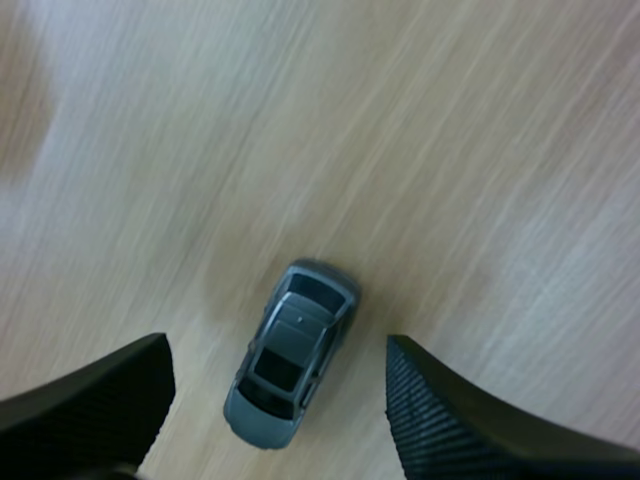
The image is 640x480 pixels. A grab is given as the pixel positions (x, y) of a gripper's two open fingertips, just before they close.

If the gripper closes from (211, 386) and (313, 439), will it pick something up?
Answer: Yes

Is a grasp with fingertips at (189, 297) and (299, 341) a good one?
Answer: No

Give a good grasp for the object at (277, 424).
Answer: [[228, 319], [355, 380]]

